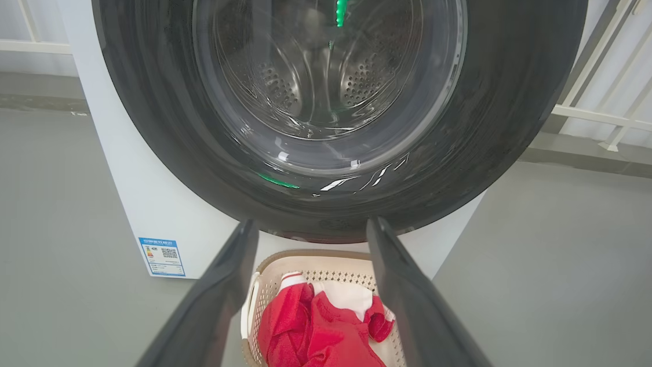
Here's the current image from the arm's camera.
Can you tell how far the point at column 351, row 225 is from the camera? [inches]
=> 16.9 in
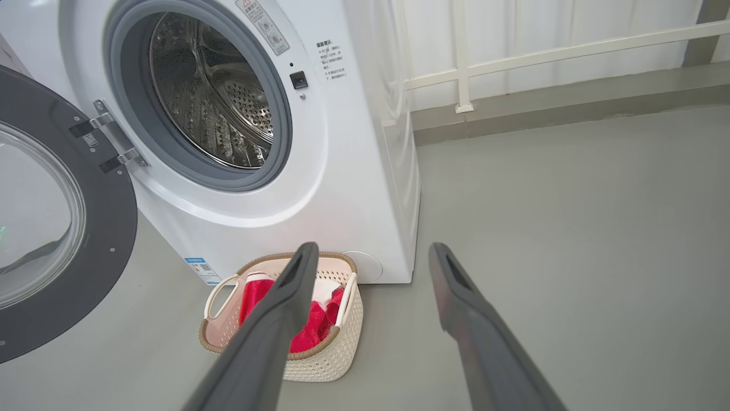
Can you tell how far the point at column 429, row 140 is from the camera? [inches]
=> 45.8 in
